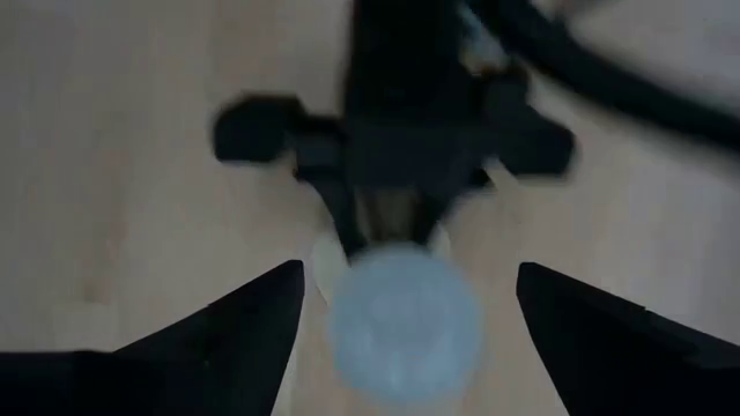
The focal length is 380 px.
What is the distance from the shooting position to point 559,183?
0.921ft

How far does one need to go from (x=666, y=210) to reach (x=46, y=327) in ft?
1.540

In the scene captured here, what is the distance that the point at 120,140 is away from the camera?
25.9cm

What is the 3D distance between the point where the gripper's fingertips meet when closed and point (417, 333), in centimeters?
4.5

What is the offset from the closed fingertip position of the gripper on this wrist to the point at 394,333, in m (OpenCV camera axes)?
(-0.001, 0.028, 0.033)

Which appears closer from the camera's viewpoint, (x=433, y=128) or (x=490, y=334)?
(x=433, y=128)

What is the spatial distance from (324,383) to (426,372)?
176 millimetres

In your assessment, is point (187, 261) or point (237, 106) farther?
point (187, 261)

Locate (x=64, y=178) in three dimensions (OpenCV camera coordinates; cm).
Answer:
(-21.4, -2.2, 25.9)

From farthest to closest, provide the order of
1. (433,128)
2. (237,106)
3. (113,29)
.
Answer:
(113,29)
(237,106)
(433,128)

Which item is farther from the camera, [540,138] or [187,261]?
[187,261]

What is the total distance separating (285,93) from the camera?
263 mm

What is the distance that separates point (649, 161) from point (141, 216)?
0.376 meters

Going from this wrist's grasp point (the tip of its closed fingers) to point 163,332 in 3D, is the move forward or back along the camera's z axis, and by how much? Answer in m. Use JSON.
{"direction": "back", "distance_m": 0.043}

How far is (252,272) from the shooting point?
0.282 meters

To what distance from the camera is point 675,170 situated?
280 millimetres

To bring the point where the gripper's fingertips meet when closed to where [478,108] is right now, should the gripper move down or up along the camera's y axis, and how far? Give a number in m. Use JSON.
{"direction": "up", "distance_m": 0.057}

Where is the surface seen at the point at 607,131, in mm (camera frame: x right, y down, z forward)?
(175, -58, 275)

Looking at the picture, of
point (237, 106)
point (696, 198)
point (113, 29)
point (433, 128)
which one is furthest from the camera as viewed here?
point (696, 198)

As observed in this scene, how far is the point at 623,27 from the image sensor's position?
0.265 m

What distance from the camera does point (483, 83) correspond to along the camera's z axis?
14.9 cm

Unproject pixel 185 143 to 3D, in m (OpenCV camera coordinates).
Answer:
(-0.131, -0.047, 0.263)

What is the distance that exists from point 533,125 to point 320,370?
0.231 metres

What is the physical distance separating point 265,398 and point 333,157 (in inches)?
5.42

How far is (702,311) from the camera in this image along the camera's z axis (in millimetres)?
296

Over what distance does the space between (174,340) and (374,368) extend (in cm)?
9.3

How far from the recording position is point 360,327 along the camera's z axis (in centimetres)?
14.0
